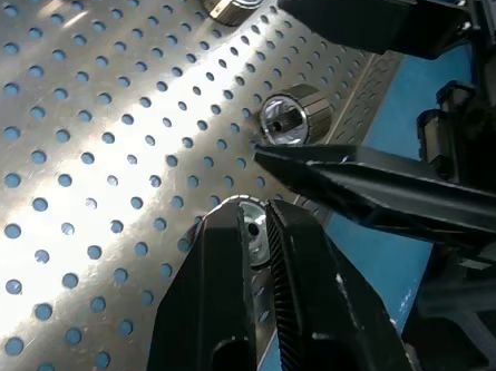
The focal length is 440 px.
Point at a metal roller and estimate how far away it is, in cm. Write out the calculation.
Pixel: (295, 116)
Opposite edges: (260, 118), (330, 111)
Size in the image = sqrt((330 - 260)^2 + (118 - 111)^2) = 70 px
Real size: about 3.9 cm
Distance from the camera = focal length * real size / size in the image = 440 * 3.9 / 70 = 24.5 cm
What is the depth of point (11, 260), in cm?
17.1
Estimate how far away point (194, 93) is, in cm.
24.5
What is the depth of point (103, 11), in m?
0.233
